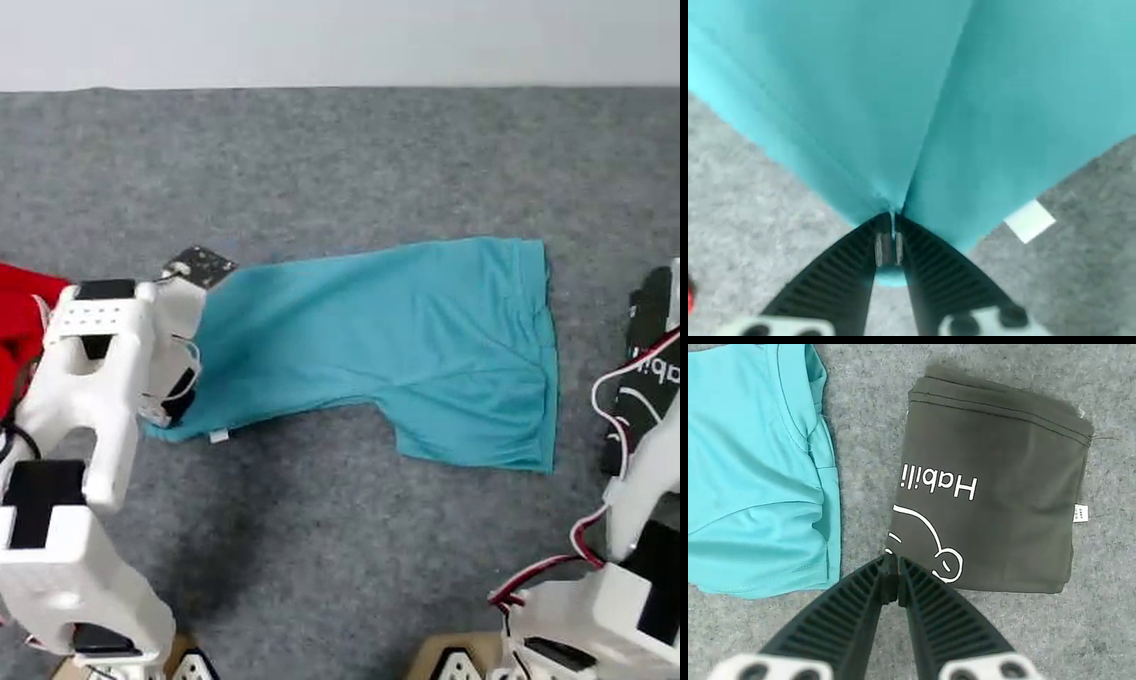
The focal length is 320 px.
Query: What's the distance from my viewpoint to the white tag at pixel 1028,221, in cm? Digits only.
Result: 13.3
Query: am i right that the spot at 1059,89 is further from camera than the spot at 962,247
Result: Nope.
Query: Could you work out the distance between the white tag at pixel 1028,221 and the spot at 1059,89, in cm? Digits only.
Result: 5.5
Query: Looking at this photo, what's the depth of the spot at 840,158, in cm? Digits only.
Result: 11.2
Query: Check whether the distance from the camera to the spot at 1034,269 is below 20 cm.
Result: Yep.
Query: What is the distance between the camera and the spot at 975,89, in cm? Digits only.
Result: 10.4
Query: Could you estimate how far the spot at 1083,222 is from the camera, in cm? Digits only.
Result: 13.6
